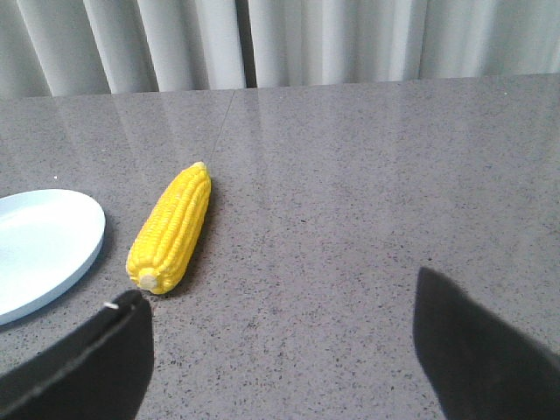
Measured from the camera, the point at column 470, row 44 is 69.6 centimeters away.
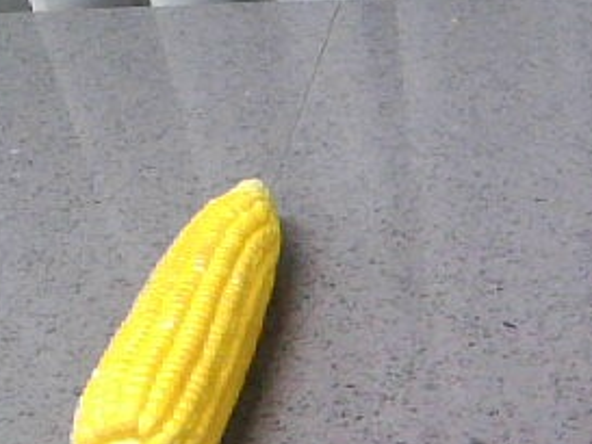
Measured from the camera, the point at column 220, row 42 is 71.6 centimeters away.
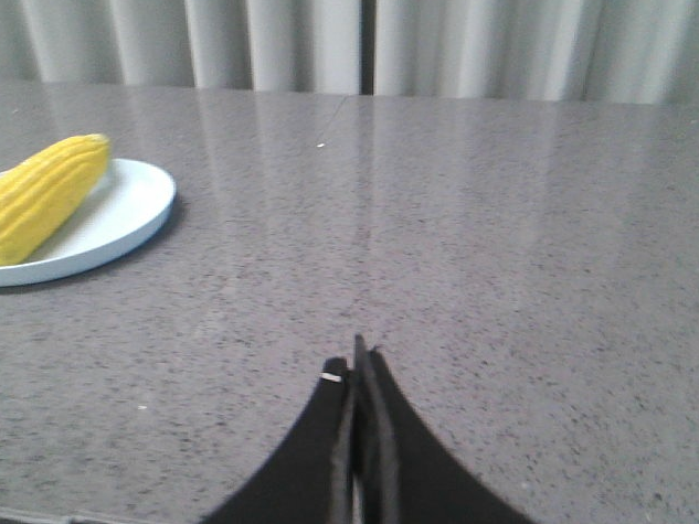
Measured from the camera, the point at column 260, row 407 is 26.8 centimeters away.
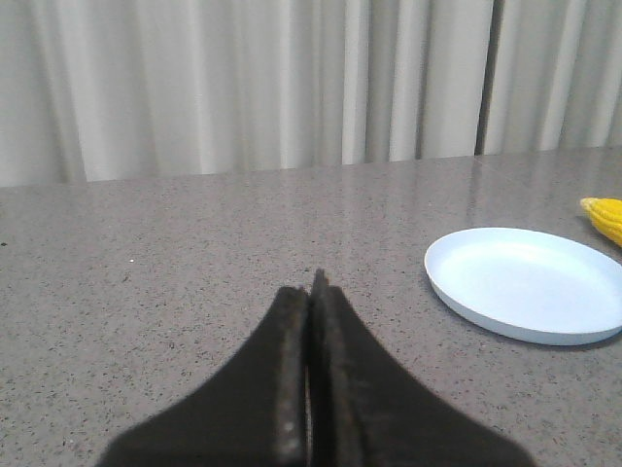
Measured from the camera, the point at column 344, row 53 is 76.4 centimeters away.
